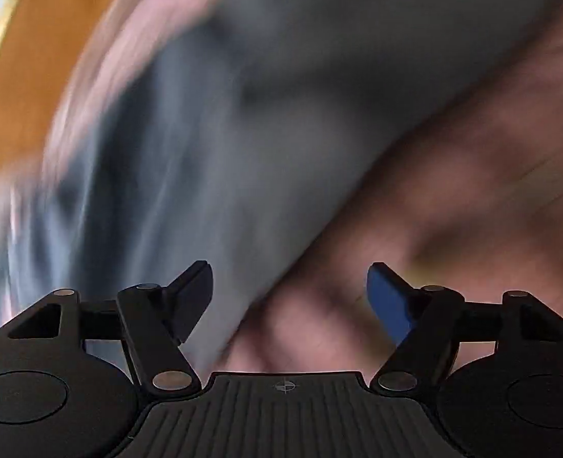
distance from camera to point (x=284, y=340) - 0.215 metres
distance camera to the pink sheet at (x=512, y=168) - 0.154 metres
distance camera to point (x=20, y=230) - 0.643 metres
